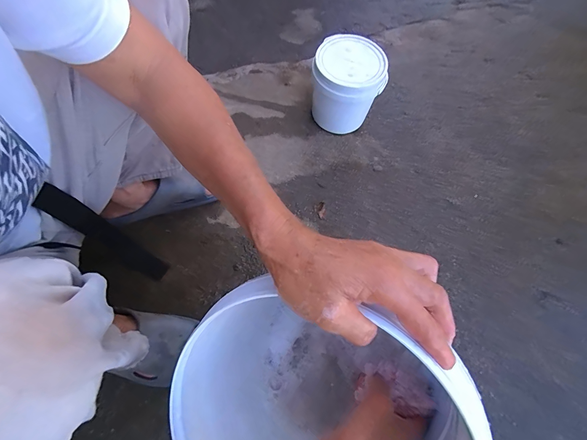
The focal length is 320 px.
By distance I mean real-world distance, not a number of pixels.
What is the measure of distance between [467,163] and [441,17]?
466mm

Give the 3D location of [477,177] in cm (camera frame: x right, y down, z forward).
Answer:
(39.4, -9.2, 67.8)

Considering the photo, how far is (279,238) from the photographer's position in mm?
233

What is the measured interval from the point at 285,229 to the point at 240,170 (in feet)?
0.211

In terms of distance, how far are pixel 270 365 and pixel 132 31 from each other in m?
0.414

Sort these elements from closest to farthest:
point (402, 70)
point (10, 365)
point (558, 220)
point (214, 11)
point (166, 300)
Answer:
point (10, 365), point (166, 300), point (558, 220), point (402, 70), point (214, 11)

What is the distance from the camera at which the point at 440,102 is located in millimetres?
751

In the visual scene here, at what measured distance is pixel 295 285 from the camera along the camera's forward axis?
0.215 meters

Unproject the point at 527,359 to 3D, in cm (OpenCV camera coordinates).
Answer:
(40.1, 24.0, 54.2)

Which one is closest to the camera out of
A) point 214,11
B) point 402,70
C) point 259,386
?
point 259,386

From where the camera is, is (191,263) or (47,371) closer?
(47,371)

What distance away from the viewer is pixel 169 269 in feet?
1.900

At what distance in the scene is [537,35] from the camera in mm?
846

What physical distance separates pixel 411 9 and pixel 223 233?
0.801 m

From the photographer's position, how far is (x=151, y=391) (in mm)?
499

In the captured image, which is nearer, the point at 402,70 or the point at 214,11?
the point at 402,70

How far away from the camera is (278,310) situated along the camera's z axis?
464 mm

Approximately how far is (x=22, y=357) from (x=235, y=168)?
17.3 centimetres

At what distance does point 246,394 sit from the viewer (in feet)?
1.299

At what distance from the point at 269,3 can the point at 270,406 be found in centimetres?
91.8

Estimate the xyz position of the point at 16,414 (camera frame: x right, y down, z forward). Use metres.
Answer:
(-0.137, 0.096, 0.156)

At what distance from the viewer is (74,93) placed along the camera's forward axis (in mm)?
324
